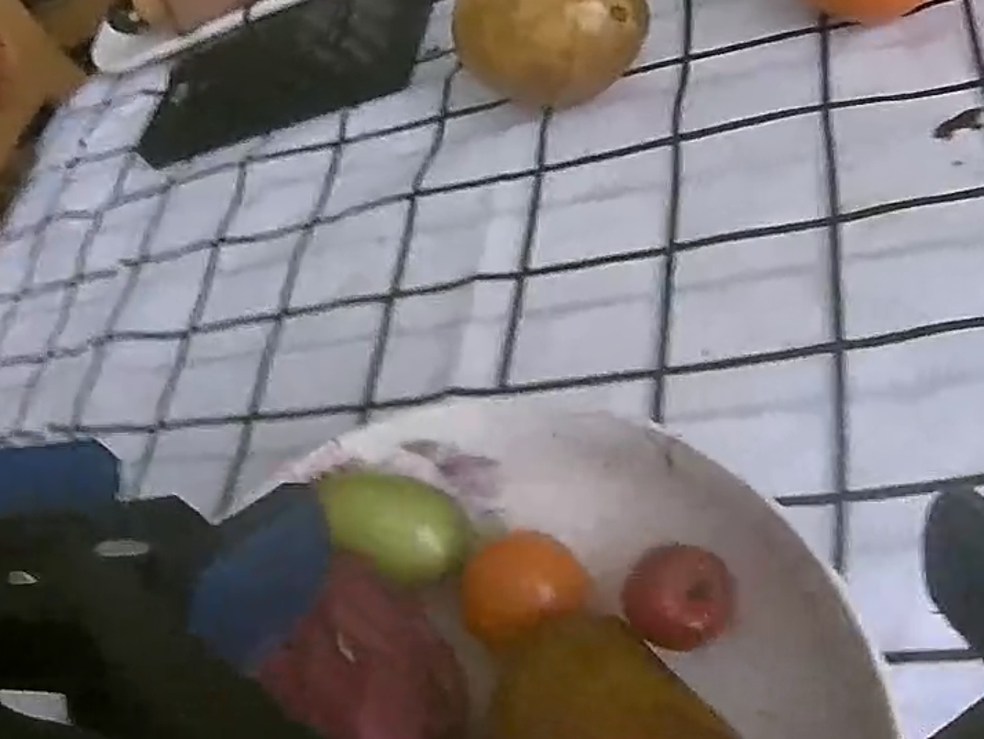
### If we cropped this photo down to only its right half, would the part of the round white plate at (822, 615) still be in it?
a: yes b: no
a: yes

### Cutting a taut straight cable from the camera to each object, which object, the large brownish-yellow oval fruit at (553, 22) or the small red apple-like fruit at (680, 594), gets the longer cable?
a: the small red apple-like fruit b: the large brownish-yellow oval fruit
b: the large brownish-yellow oval fruit

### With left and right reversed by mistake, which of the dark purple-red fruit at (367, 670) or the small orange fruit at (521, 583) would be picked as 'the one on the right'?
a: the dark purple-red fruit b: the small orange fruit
a: the dark purple-red fruit

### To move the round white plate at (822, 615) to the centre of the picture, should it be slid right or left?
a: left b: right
a: left

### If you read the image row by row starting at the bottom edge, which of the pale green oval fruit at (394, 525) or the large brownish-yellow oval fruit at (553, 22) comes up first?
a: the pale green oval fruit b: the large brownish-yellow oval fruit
a: the pale green oval fruit

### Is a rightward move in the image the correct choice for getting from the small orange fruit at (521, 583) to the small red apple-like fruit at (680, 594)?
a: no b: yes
b: yes

